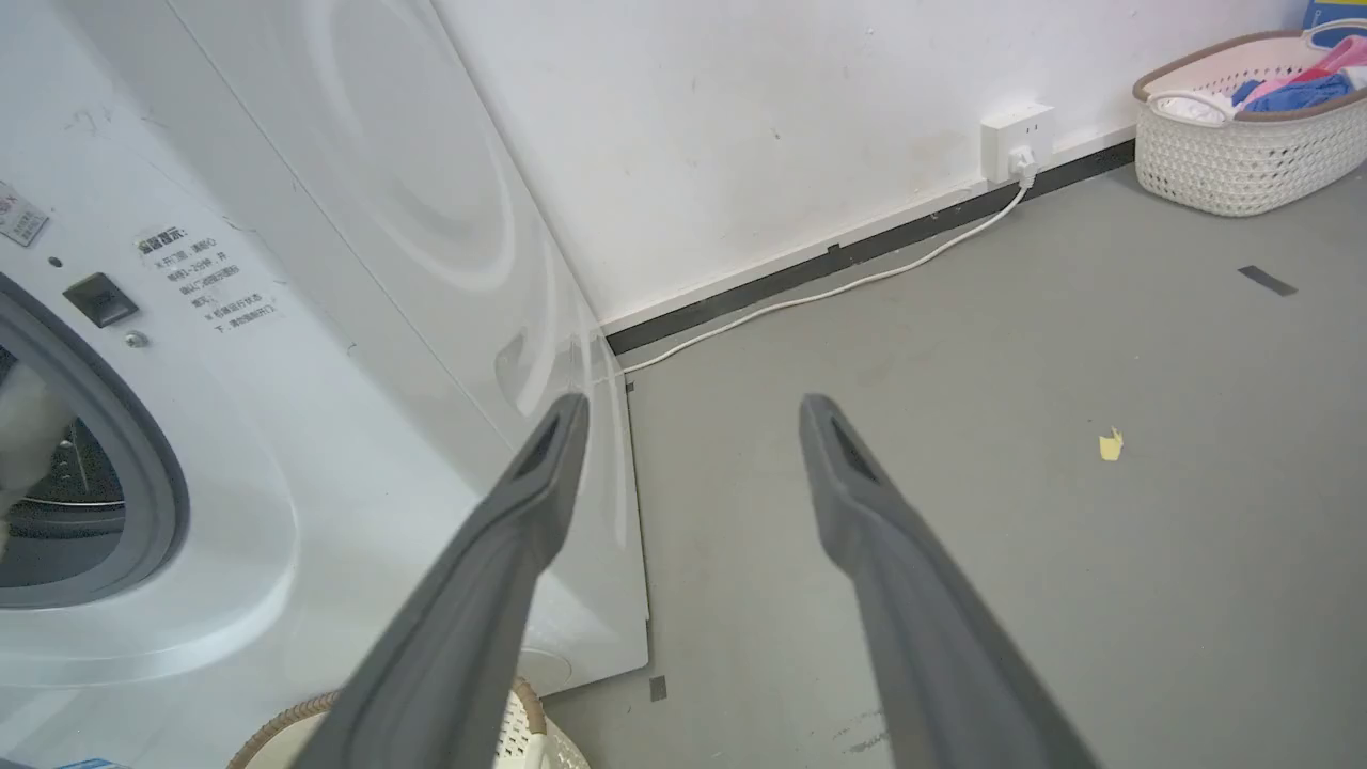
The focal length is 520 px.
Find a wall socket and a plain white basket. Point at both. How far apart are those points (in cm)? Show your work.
Wall socket: at (1022, 126), depth ≈ 74.4 cm
Plain white basket: at (1245, 163), depth ≈ 62.3 cm
Gap in the image plane ≈ 24.0 cm
Depth gap = 74.4 − 62.3 = 12.1 cm
Distance = √(gap in the image plane² + depth gap²) = √(24.0² + 12.1²) = 26.9 cm
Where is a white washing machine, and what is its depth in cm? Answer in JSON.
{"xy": [296, 316], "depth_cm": 22.5}
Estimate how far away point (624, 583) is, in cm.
48.1
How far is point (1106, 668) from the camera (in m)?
0.39
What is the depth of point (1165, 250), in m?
0.68
